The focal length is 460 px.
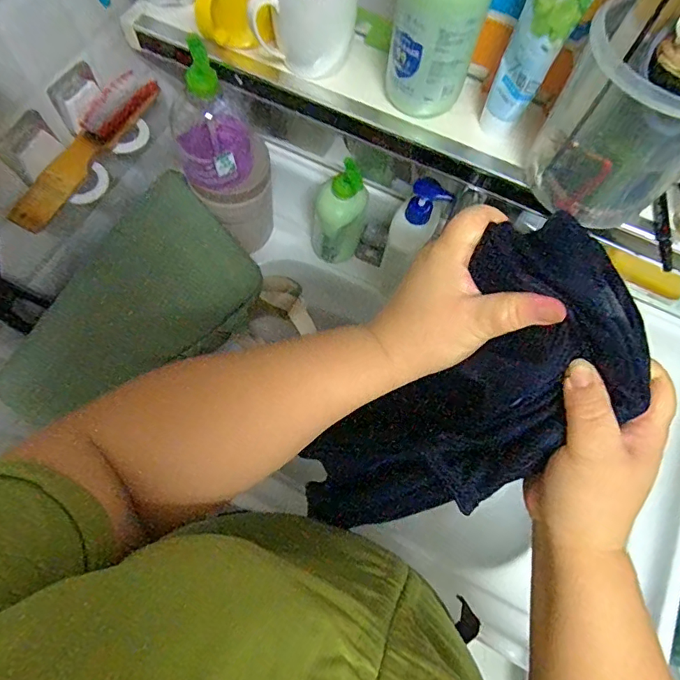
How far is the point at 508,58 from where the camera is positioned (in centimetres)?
38.8

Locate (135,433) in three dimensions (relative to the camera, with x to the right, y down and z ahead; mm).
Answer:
(-121, 55, 273)

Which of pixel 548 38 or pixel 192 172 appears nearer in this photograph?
pixel 548 38

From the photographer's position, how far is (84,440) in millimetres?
262

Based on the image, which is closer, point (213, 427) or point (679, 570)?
point (213, 427)

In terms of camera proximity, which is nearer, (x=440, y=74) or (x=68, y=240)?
(x=440, y=74)

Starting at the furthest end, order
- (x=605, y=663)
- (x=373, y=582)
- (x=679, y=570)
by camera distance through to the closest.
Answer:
(x=679, y=570), (x=373, y=582), (x=605, y=663)

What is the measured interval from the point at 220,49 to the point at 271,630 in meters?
0.478

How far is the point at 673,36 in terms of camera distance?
0.926 ft

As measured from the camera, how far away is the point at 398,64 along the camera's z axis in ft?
1.312

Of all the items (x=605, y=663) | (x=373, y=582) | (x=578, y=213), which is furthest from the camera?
(x=578, y=213)

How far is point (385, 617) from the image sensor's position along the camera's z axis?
28.5 centimetres

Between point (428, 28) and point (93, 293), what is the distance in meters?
0.420

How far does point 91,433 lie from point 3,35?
1.210ft

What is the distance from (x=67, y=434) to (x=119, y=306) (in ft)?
0.960

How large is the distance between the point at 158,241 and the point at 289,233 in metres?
0.204

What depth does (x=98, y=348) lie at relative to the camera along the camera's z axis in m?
0.509

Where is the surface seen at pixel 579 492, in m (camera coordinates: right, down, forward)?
(0.140, 0.090, 0.272)

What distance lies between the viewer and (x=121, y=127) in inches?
19.11

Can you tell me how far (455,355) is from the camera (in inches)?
11.89

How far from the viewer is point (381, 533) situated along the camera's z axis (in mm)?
547

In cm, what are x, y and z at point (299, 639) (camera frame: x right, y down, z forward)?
(-1.9, 14.3, 22.0)

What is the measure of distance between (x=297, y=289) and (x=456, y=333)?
0.442 metres
